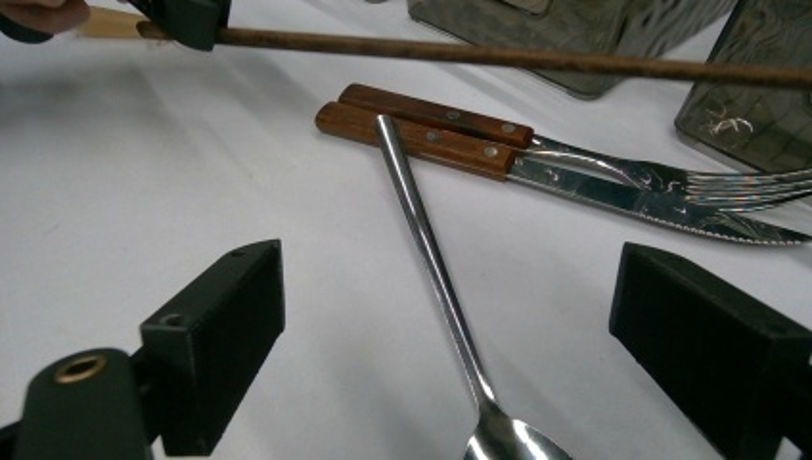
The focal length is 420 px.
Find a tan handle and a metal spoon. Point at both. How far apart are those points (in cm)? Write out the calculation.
Tan handle: pixel (412, 110), depth ~ 19.8 cm
Metal spoon: pixel (506, 439), depth ~ 11.1 cm
Difference in the image plane ~ 11.6 cm
Depth difference = 19.8 - 11.1 = 8.7 cm
Straight-line distance = sqrt(difference in the image plane**2 + depth difference**2) = sqrt(11.6**2 + 8.7**2) = 14.5 cm
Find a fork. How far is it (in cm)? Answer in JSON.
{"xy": [736, 192], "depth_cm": 15.8}
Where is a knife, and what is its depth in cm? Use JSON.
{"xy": [483, 158], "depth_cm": 17.6}
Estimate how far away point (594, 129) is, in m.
0.20
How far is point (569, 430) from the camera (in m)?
0.12
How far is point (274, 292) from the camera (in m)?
0.09
